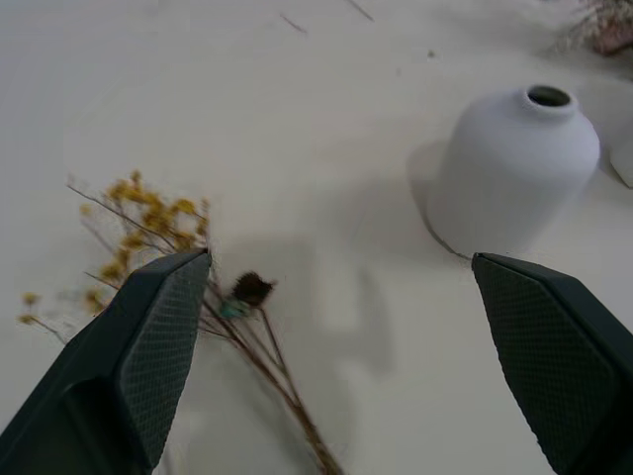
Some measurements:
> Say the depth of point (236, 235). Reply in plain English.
Along the camera's viewing axis, point (236, 235) is 26.0 cm out.
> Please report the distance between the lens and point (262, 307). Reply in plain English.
The camera sees point (262, 307) at a depth of 22.7 cm.
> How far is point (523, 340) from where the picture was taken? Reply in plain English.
The depth of point (523, 340) is 8.2 cm.
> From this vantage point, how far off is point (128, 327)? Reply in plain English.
Seen from the camera, point (128, 327) lies at a depth of 6.6 cm.
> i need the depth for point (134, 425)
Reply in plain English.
The camera's distance to point (134, 425) comes out to 6.3 cm.
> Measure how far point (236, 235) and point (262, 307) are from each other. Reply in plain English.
The distance separating point (236, 235) and point (262, 307) is roughly 5.7 cm.
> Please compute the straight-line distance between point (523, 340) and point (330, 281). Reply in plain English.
Measured in 3D, the distance from point (523, 340) to point (330, 281) is 16.1 cm.
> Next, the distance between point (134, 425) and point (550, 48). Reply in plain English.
Straight-line distance, point (134, 425) to point (550, 48): 50.0 cm.
